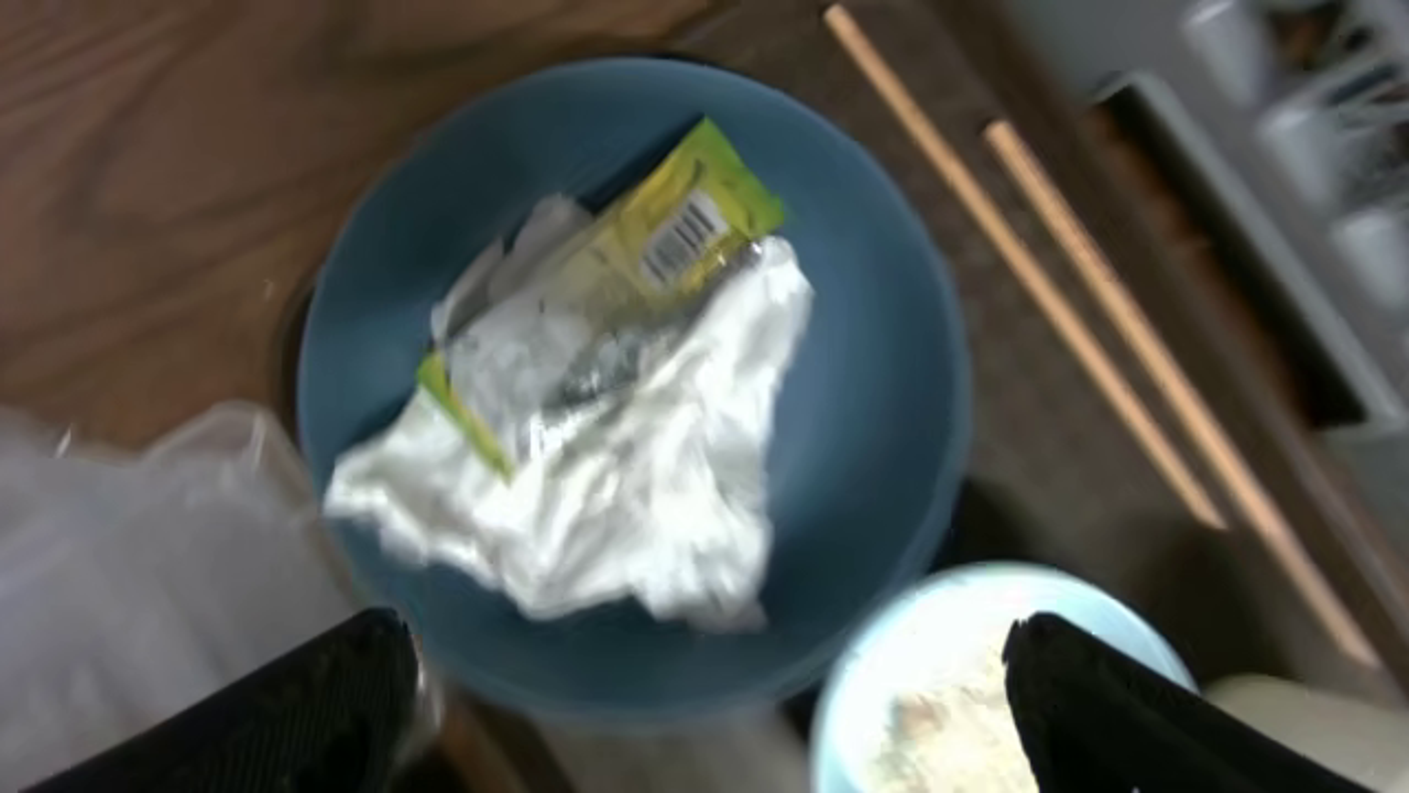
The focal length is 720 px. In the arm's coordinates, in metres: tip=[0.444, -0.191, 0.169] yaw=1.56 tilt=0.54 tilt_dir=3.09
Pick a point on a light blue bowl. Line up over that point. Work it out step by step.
Light blue bowl: pixel (960, 609)
Spot straight below the gripper: (694, 532)
Gap right in the image ~ 0.094 m
Gap up in the image ~ -0.027 m
Image right, in the arm's axes = (cos(yaw), sin(yaw)) = (cos(1.56), sin(1.56)) = (0.011, 1.000)
Image up, in the arm's axes = (-sin(yaw), cos(yaw)) = (-1.000, 0.011)
Move = gap right * image right + gap up * image up = 0.094 * (0.011, 1.000) + (-0.027) * (-1.000, 0.011) = (0.028, 0.094) m
Goal = tip + move = (0.444, -0.191) + (0.028, 0.094) = (0.472, -0.097) m
Distance to move = sqrt(0.028**2 + 0.094**2) = 0.098 m
Lined up before moving (within 0.02 m)? 0.098 >= 0.02, so no
